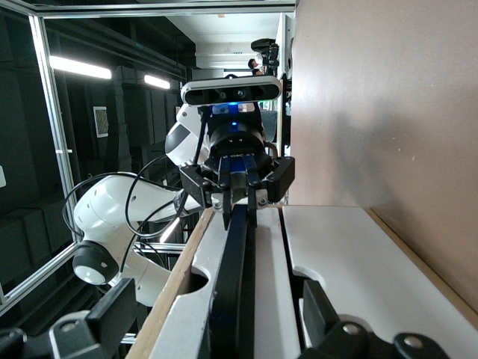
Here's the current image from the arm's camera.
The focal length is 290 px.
Input: Determine how far the end effector tips are from the bar at (233, 262). Give it in centimetres. Reply in plain English.
Output: The bar at (233, 262) is 1.7 cm away.
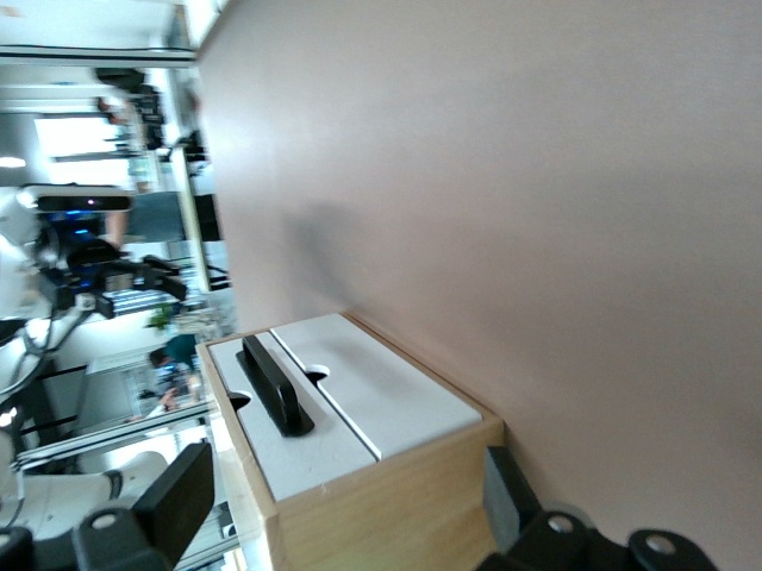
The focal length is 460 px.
Input: Determine how far the end effector tips are from the handle at (275, 386). Give it in centimetres. Reply in plain English.
Output: The handle at (275, 386) is 25.0 cm away.
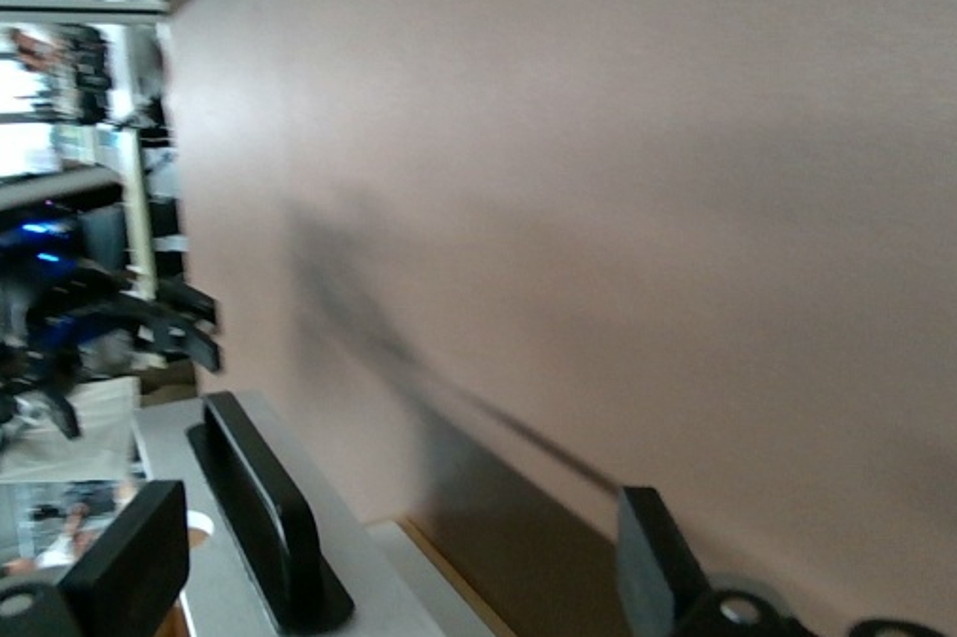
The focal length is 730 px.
Input: Determine how far the end effector tips are from the top drawer at (256, 573). Give it in centimetres. Reply in plain English.
Output: The top drawer at (256, 573) is 15.1 cm away.
